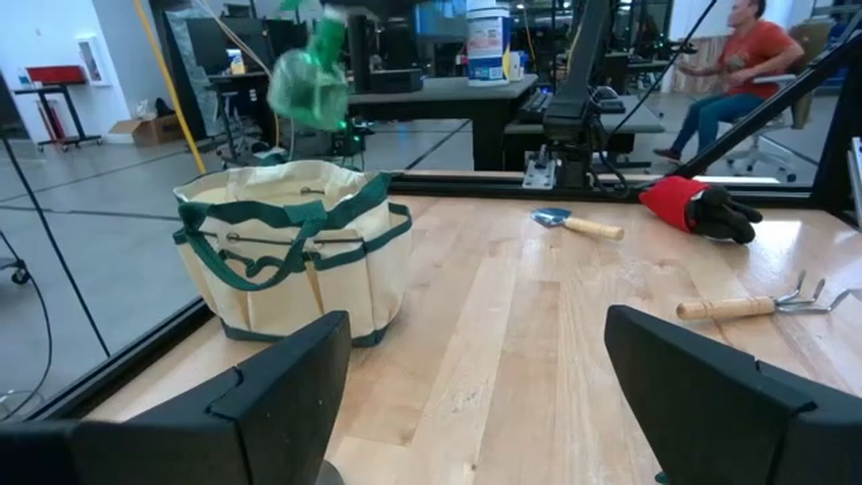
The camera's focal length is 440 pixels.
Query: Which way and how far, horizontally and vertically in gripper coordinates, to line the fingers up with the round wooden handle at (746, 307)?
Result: 27.6 centimetres right / 13.3 centimetres down
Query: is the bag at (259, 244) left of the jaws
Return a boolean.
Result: True
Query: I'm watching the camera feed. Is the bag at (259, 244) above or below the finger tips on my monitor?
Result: Above
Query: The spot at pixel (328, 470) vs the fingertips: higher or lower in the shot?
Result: Lower
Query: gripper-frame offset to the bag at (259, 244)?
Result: 14.1 centimetres left / 5.3 centimetres down / 20.6 centimetres forward
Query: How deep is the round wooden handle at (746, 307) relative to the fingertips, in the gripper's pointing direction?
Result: 25.9 centimetres
